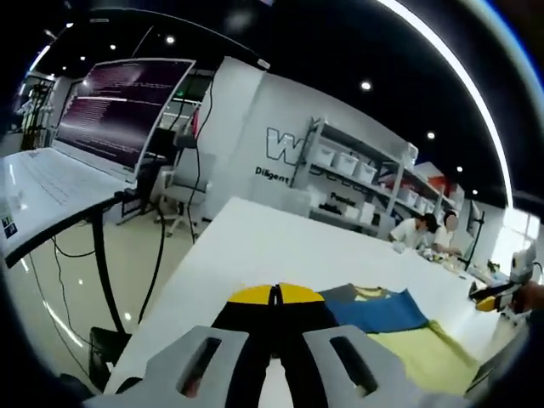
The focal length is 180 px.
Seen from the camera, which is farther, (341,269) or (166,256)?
(166,256)

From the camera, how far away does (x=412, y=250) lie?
1.251m

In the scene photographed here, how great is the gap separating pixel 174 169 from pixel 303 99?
2245mm

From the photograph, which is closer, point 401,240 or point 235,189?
point 401,240

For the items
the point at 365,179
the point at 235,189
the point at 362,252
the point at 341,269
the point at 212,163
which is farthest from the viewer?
the point at 235,189

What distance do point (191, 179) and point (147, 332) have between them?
2.159 metres

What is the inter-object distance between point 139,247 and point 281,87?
2.935 meters

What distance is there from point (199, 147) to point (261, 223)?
1.995 meters

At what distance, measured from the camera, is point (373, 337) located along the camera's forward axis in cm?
21.9

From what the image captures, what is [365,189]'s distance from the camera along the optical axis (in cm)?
301.4

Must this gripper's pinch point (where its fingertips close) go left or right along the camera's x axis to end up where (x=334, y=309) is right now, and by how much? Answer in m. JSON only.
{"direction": "right", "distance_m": 0.113}

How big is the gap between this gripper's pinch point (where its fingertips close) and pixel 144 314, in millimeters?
191

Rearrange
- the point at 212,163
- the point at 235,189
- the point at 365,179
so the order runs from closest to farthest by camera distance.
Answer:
the point at 212,163, the point at 365,179, the point at 235,189

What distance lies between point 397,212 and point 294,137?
253.7 cm

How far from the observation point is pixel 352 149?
9.129ft

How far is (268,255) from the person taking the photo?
18.43 inches

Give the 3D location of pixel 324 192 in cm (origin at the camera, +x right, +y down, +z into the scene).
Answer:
(79.4, -18.7, 290.1)

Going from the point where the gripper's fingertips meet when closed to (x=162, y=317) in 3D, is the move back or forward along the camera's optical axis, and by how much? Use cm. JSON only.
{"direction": "forward", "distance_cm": 3.9}

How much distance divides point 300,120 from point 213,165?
60.75 inches

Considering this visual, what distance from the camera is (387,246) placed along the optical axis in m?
1.073

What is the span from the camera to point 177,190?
1.873 meters

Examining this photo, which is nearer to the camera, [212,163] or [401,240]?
[401,240]

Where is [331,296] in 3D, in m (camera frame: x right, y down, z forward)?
(0.119, 0.199, 0.340)

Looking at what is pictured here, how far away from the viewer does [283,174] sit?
2.772 meters

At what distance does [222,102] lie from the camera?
2.175m

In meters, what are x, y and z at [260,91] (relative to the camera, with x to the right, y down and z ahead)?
(-0.248, -1.792, 2.471)

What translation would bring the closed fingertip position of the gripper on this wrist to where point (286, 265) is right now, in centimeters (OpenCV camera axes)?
(2.8, 10.6, 31.6)
